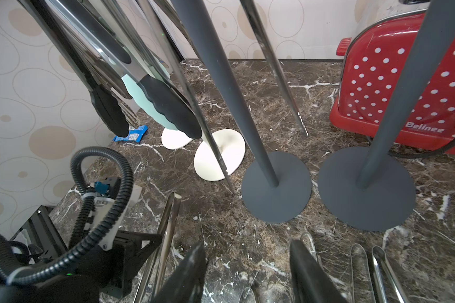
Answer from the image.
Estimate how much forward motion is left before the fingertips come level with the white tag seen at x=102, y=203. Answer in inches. Roughly 4.8 inches
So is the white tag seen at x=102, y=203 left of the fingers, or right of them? Left
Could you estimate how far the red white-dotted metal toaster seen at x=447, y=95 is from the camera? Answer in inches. Roughly 8.5 inches
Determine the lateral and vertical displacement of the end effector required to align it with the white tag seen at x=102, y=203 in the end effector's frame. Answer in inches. 8.0 inches to the left / 3.2 inches down
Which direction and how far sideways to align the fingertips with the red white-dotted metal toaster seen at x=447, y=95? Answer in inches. 9.7 inches to the right
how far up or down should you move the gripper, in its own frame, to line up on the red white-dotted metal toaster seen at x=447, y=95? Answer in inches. 1.9 inches up
